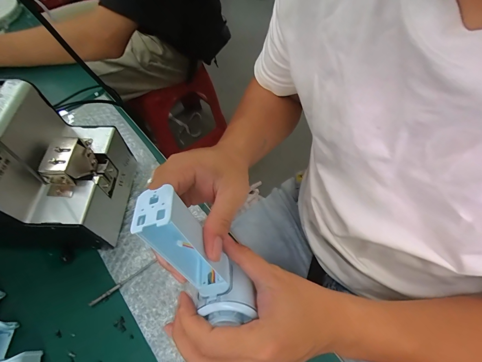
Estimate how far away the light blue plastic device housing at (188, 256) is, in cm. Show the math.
Endpoints: (141, 193), (248, 322)
Actual span: about 12.1 cm
Span in pixels = sqrt((248 - 141)^2 + (322 - 193)^2) = 168 px
Focal length: about 270 px
Depth = focal length * actual span / span in pixels = 270 * 12.1 / 168 = 19.4 cm
